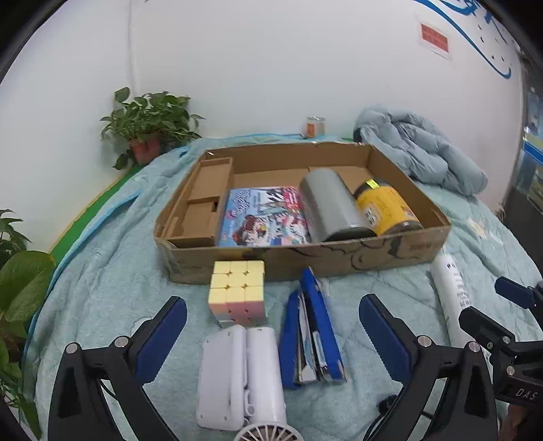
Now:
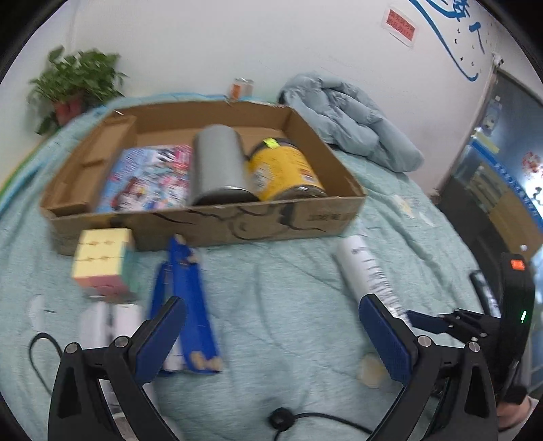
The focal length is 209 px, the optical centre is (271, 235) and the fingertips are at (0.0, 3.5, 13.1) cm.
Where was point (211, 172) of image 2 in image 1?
[329, 212]
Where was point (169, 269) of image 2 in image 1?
[300, 297]
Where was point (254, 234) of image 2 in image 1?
[367, 264]
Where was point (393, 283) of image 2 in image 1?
[474, 300]
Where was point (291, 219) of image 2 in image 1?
[397, 250]
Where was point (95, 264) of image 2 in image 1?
[232, 291]
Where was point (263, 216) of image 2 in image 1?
[378, 249]
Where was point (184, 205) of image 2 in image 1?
[306, 240]
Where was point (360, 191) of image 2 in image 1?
[446, 220]
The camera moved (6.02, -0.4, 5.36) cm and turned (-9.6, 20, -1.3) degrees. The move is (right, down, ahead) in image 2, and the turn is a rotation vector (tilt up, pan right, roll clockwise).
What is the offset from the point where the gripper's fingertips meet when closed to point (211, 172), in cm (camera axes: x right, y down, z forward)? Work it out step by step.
Same point in image 1: (329, 212)
Lens distortion: too large to triangulate
Estimated depth ≈ 24.0 cm
Right of the camera ≈ -7.4 cm
Down from the camera ≈ -7.7 cm
From the fingertips = (right, down, depth) - fingertips = (-7.4, -7.7, 24.0) - (0.0, 3.5, 13.1) = (-7.4, -11.2, 10.9) cm
Would closing now pinch that exact spot? no
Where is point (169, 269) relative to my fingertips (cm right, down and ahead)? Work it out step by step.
Same point in image 1: (300, 297)
Lens distortion: too large to triangulate
Estimated depth ≈ 20.6 cm
Right of the camera ≈ -11.1 cm
Down from the camera ≈ 3.8 cm
From the fingertips = (right, down, depth) - fingertips = (-11.1, 3.8, 20.6) - (0.0, 3.5, 13.1) = (-11.1, 0.3, 7.5) cm
Would closing now pinch that exact spot? no
